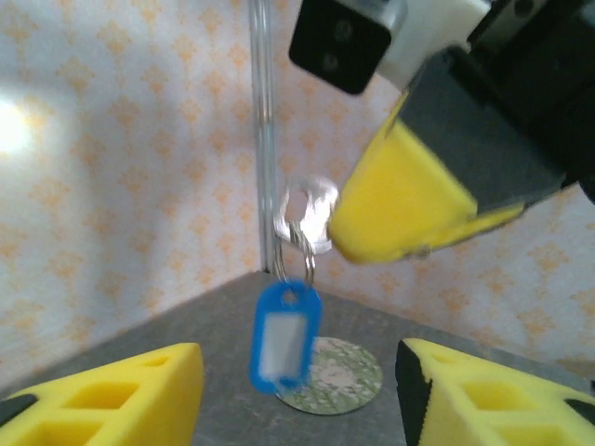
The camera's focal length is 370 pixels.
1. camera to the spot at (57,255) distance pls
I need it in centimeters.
61.0 centimeters
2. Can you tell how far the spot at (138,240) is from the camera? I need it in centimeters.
72.2 centimeters
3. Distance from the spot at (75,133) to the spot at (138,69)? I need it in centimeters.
16.8 centimeters
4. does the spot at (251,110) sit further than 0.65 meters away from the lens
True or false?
True
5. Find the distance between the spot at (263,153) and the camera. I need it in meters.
0.930 meters
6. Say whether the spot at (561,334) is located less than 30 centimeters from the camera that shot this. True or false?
False
